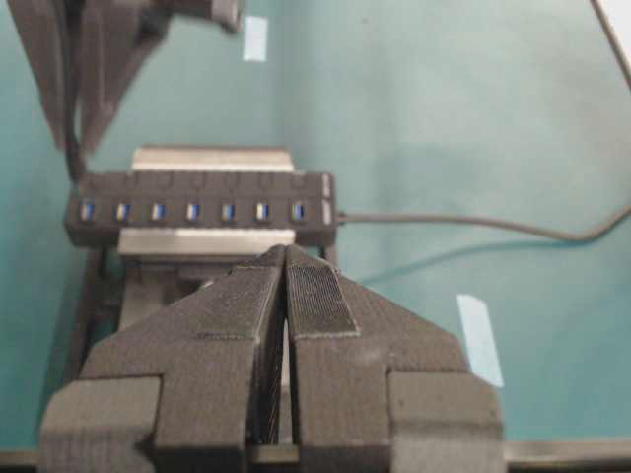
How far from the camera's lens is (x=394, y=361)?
0.263 ft

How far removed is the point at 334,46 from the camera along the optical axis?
1.737 feet

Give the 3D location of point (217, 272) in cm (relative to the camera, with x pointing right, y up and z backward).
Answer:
(-4.9, -2.3, -35.6)

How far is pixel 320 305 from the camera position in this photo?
0.099 meters

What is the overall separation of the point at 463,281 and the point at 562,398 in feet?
0.298

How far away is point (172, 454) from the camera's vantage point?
7.0cm

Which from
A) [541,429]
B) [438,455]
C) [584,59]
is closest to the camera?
[438,455]

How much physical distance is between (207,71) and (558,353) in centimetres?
33.2

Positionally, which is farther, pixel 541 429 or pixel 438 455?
pixel 541 429

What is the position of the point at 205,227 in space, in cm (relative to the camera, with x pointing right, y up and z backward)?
(-5.6, 0.3, -35.9)

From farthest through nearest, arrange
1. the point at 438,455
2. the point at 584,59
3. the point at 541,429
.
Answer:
the point at 584,59 > the point at 541,429 > the point at 438,455

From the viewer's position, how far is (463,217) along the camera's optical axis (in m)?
0.431

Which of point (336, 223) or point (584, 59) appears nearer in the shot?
point (336, 223)

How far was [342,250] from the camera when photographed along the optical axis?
41.4 centimetres

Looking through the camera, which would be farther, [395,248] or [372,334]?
[395,248]

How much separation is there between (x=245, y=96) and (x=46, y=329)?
0.229 meters

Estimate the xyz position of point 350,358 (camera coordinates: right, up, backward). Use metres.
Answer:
(0.006, -0.016, -0.081)

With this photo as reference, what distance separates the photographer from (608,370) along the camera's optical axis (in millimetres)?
376

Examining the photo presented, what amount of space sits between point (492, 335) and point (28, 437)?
27.3cm

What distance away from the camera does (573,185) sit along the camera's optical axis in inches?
18.02

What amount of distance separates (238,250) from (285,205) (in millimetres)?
40

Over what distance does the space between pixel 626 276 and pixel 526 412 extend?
0.417 ft

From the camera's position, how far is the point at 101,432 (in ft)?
0.233
